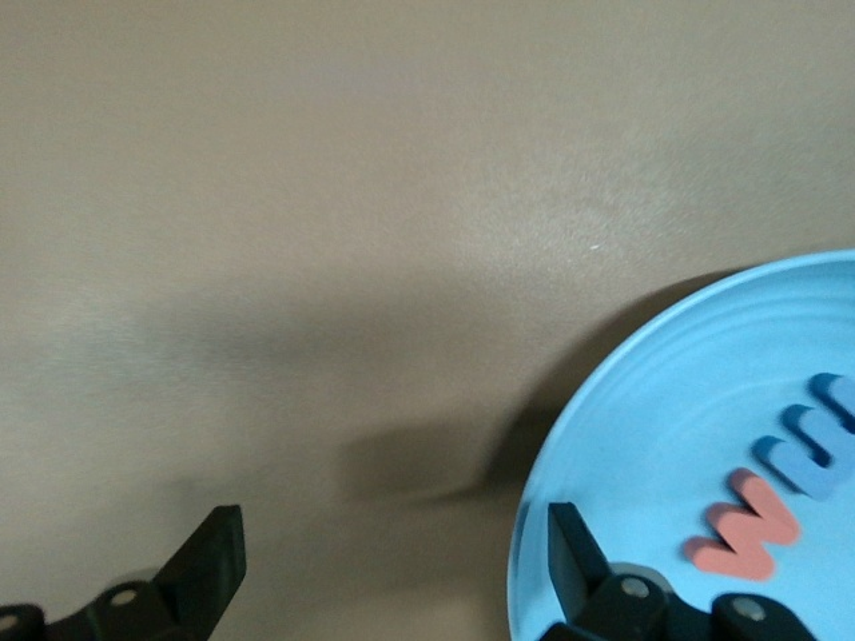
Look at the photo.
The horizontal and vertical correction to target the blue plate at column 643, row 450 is 8.0 centimetres right and 1.8 centimetres up.
